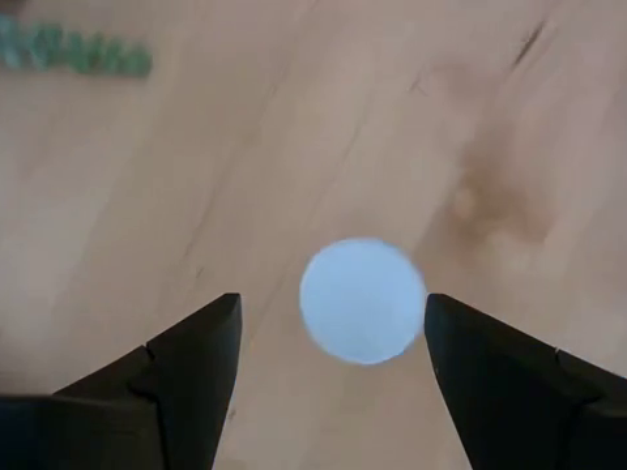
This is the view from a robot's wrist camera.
Could you estimate how far the point at <536, 367> is from the camera (centimetres)?

6.8 centimeters

Find the distance between the point at <120, 328> and the point at <585, 132>. (in centimetres)

24.3 centimeters

Depth reading at the point at <585, 132> (centimetres)?

20.9 centimeters

Looking at this photo, what's the depth of the point at <572, 111> (centimetres)?

21.0 centimeters

Determine whether the point at <144, 166> is located at a distance greater than 50 centimeters from the camera.

no

Range to the point at <272, 263> (centimetres)?

20.4 centimeters

please estimate depth for the point at <114, 248>
(in centimetres)

20.3 centimeters

how far away is the point at <120, 328> from the camera in this shot
(in centimetres)

20.1 centimeters

